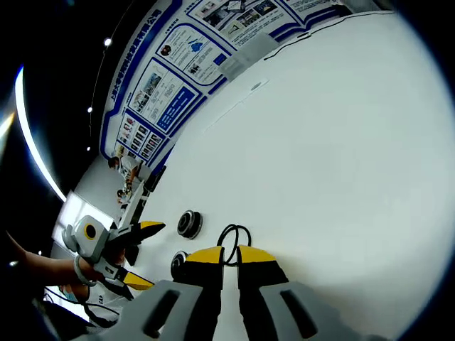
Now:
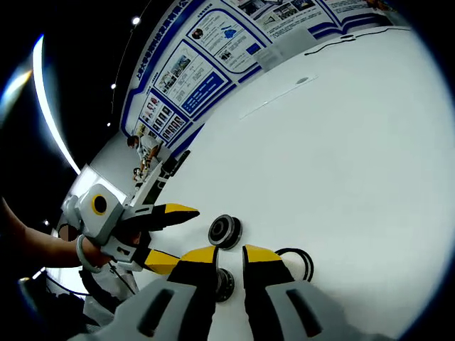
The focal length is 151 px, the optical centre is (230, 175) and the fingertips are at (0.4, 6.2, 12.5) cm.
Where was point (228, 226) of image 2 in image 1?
[189, 218]
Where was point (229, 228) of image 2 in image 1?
[190, 220]
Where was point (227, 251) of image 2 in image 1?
[192, 239]
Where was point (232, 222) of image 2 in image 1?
[193, 215]
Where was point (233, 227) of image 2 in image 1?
[193, 218]
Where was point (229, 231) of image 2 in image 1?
[190, 222]
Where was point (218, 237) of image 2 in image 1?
[183, 228]
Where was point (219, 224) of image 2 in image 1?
[183, 218]
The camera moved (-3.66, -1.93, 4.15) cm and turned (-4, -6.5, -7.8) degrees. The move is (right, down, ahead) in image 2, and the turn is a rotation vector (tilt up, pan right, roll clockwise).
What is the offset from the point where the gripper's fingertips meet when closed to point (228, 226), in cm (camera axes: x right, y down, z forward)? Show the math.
Match in image 1: (189, 218)
Lens distortion: too large to triangulate
Depth ~ 16.6 cm
Right of the camera ~ -0.2 cm
Down from the camera ~ 5.8 cm
Offset = (right, down, depth) - fingertips = (-0.2, 5.8, 16.6) - (0.4, 6.2, 12.5) = (-0.6, -0.4, 4.1) cm
Between the fingers? no
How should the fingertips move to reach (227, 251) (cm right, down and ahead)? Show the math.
Match in image 1: (192, 239)
Lens distortion: small
Without the rotation = (192, 239) rotated by (4, 6.5, 7.8) degrees = (203, 221)
Parallax in y = 221 - 251 = -30 px
Pixels from centre = 221 - 175 = 46 px
Depth = (focal length * move down - pixels from centre * move ahead) / parallax = (151 * (-1.93) - 46 * 4.15) / (-30) = (-291.43 - 190.9) / (-30) = -482.33 / (-30) = 16.1 cm
Right of the camera ~ -0.3 cm
Down from the camera ~ 8.9 cm
Offset = (right, down, depth) - fingertips = (-0.3, 8.9, 16.1) - (0.4, 6.2, 12.5) = (-0.7, 2.7, 3.6) cm
Between the fingers? no
